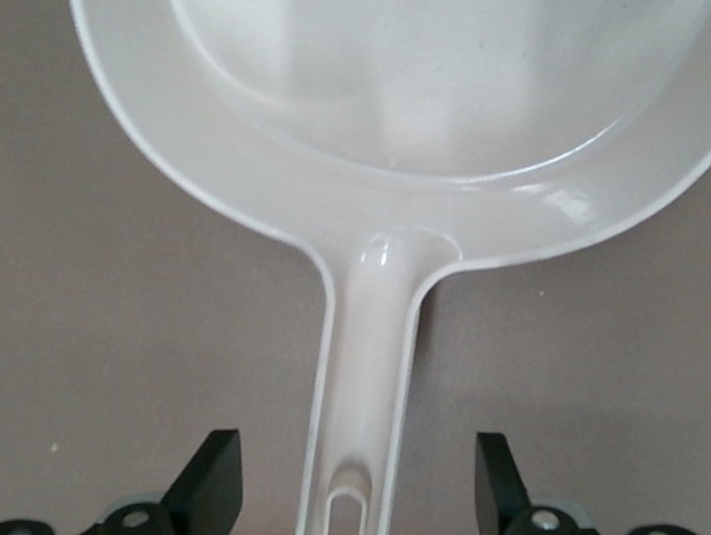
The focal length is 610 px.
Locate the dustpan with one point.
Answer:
(421, 91)

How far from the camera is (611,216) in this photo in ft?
0.639

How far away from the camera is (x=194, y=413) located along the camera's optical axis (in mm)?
301

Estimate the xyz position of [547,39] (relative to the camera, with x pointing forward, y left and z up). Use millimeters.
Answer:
(212, -69, 82)

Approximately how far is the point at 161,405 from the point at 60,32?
0.566ft

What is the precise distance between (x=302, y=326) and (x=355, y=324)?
8.7cm

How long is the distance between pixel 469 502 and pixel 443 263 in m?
0.166

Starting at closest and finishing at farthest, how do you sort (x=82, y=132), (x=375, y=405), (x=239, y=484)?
(x=239, y=484) < (x=375, y=405) < (x=82, y=132)

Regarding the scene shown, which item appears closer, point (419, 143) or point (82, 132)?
point (419, 143)

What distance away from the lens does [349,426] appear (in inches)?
7.96

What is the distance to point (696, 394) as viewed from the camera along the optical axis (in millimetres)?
257

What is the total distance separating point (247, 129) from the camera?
0.778ft

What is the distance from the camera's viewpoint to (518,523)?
0.371ft

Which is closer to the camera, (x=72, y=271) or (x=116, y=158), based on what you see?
(x=116, y=158)

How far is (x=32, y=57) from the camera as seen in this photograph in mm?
251

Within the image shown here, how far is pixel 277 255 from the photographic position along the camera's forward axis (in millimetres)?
265

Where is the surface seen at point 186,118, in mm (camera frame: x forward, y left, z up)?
(222, 61, 54)

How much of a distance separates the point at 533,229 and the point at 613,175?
37 mm
